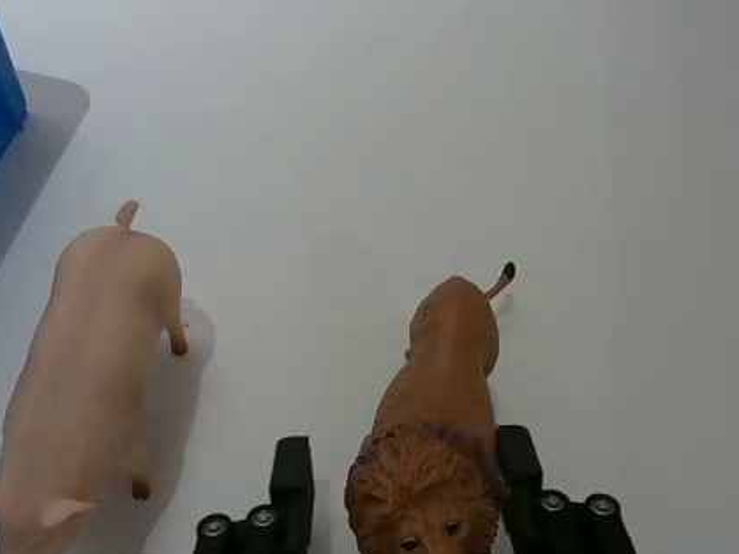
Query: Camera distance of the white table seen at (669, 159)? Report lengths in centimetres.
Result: 28.5
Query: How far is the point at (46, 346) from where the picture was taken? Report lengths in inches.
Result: 6.2
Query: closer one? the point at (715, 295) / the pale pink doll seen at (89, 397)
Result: pale pink doll seen at (89, 397)
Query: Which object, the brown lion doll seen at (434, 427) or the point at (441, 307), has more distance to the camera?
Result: point at (441, 307)
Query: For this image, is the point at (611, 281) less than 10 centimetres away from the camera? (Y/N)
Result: N.
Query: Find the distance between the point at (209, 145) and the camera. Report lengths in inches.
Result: 10.5
